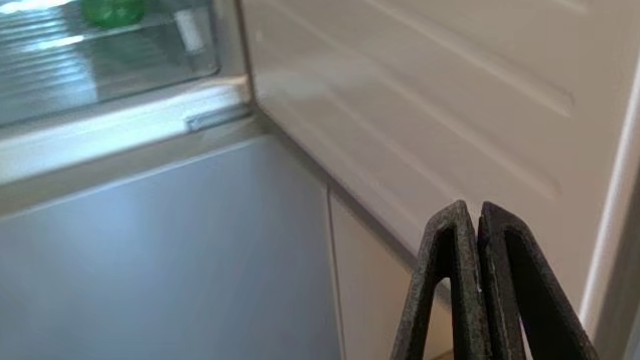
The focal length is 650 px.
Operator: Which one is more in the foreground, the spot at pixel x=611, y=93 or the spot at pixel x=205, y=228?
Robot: The spot at pixel x=611, y=93
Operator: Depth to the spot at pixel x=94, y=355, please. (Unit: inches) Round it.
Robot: 34 inches
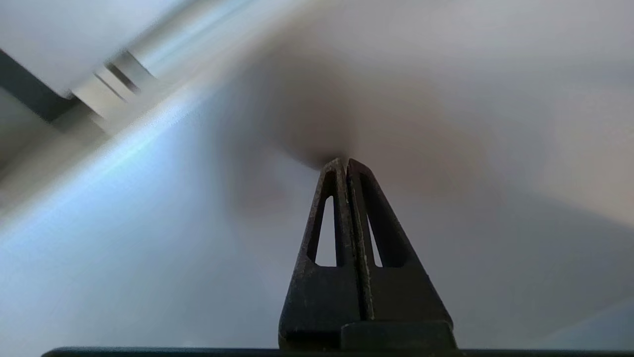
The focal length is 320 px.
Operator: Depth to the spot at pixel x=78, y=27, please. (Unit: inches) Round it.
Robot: 9 inches
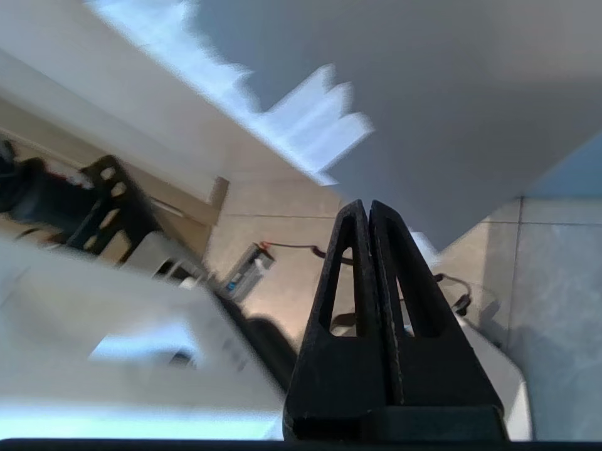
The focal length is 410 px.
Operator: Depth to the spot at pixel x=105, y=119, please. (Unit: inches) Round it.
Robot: 56 inches
